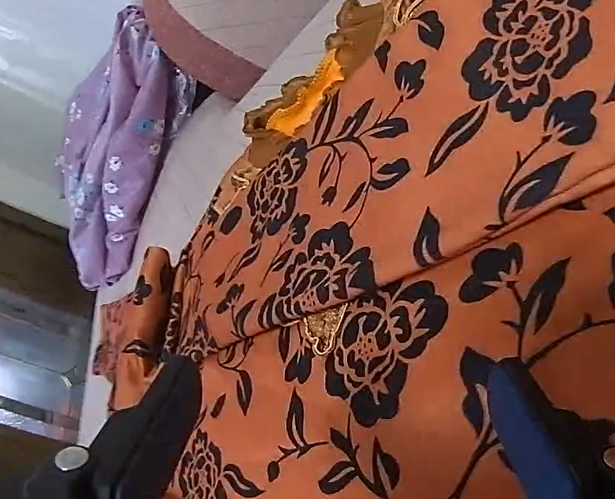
Q1. What is the Euclidean distance between the spot at pixel (321, 176) and the spot at pixel (439, 32)?
(A) 0.045 meters
(B) 0.101 meters
(C) 0.030 meters
(D) 0.067 meters
A1. (B)

Q2. Give me the range from the camera to the spot at pixel (533, 5).
(A) 0.335 meters
(B) 1.409 meters
(C) 0.687 meters
(D) 0.163 meters
A2. (D)

Q3. Would you say the spot at pixel (439, 32) is behind the spot at pixel (543, 99), depth-wise, from the camera's view?
(A) Yes
(B) No
A3. (A)

Q4. So how far away from us is the spot at pixel (321, 176) in this picture?
(A) 0.265 meters
(B) 0.562 meters
(C) 0.125 meters
A4. (A)

